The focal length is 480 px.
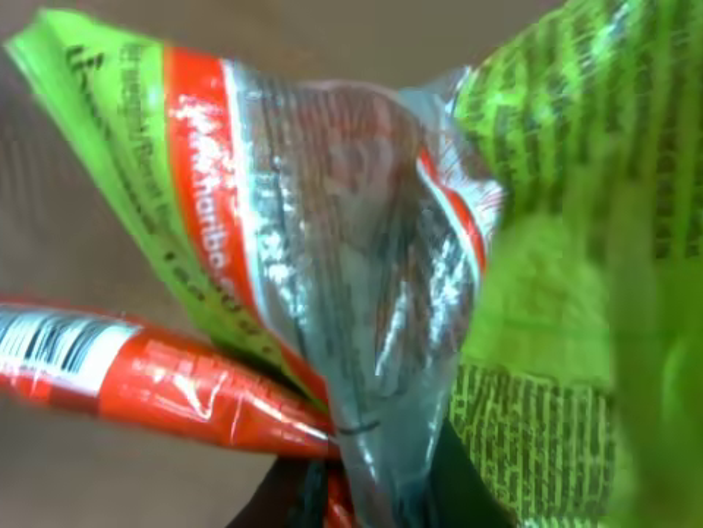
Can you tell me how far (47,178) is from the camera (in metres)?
0.391

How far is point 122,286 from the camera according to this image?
39.5cm

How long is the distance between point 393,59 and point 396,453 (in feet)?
1.722

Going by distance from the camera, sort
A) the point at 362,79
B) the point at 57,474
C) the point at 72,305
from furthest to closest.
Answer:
the point at 362,79 → the point at 72,305 → the point at 57,474

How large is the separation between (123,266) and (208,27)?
28.5cm

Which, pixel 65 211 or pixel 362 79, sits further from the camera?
pixel 362 79

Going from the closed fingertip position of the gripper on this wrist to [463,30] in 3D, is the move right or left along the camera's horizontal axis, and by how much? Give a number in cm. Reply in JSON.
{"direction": "right", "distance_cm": 10.8}

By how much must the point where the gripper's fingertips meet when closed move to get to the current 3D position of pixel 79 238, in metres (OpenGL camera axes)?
(-0.221, 0.054, -0.295)

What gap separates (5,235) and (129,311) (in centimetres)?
10.2

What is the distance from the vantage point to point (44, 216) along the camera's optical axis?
0.381m

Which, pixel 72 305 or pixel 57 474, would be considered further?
pixel 72 305

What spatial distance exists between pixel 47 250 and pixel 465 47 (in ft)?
1.392

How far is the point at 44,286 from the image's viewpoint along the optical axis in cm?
36.7

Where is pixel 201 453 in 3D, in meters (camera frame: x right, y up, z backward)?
(-0.120, -0.153, -0.388)

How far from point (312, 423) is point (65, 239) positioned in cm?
38.3

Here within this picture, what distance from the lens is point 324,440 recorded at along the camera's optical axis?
0.248ft

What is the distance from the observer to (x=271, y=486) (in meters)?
0.065

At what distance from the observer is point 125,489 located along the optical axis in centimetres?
35.4

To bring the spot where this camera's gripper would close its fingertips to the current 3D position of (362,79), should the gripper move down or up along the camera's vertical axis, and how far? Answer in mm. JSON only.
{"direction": "up", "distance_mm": 251}

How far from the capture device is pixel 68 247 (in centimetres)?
38.4

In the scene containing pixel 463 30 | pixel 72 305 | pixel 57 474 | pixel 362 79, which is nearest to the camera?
pixel 57 474

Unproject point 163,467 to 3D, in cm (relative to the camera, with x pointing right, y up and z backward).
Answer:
(-14.4, -15.6, -37.1)

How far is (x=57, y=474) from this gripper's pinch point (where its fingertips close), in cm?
33.8

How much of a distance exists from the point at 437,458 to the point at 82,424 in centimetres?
36.4

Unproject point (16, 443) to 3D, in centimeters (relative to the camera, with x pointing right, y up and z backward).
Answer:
(-22.6, -12.2, -33.0)

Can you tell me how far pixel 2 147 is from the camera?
381mm

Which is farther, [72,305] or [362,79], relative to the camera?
[362,79]
